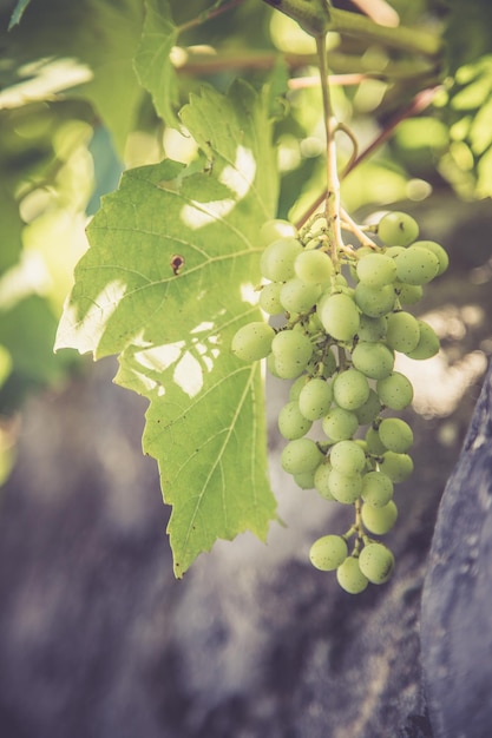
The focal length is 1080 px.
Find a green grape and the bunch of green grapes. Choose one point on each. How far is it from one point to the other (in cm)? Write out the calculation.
Green grape: at (339, 316), depth ≈ 35.6 cm
Bunch of green grapes: at (345, 371), depth ≈ 37.5 cm
Offset across the image ≈ 1.9 cm
Depth offset = 37.5 - 35.6 = 1.9 cm
Straight-line distance = √(offset across the image² + depth offset²) = √(1.9² + 1.9²) = 2.7 cm
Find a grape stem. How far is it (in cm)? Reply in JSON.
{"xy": [330, 156], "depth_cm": 41.1}
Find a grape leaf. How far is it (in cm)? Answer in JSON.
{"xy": [188, 316], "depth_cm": 40.7}
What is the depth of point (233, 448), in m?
0.422
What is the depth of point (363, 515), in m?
0.404
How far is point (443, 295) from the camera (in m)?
0.524
